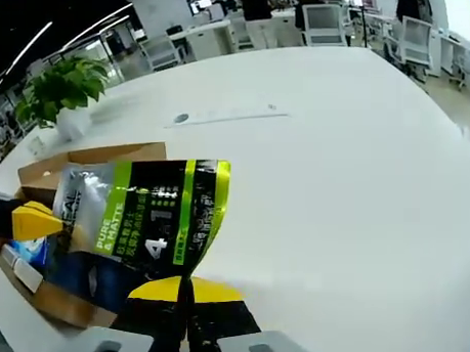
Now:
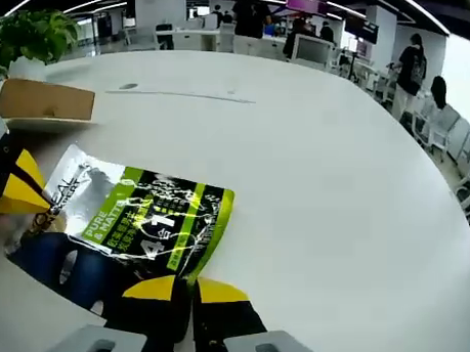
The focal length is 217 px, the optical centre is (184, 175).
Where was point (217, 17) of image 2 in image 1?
[221, 6]
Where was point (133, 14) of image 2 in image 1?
[140, 25]
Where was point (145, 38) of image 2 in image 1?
[161, 46]
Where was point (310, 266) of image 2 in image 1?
[347, 250]
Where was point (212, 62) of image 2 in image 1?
[239, 70]
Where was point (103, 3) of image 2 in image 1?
[106, 22]
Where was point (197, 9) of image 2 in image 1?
[198, 3]
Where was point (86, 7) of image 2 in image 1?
[91, 31]
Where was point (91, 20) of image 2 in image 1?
[100, 41]
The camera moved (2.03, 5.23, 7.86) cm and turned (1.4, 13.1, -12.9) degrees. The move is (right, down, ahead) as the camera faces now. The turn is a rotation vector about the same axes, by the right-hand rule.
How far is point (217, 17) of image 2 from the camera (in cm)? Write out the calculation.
Same point in image 1: (221, 6)
Lens distortion: too large to triangulate
Depth by eye ≈ 428.1 cm
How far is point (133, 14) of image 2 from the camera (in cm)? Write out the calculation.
Same point in image 1: (140, 25)
Lens distortion: too large to triangulate
Depth by eye ≈ 426.5 cm
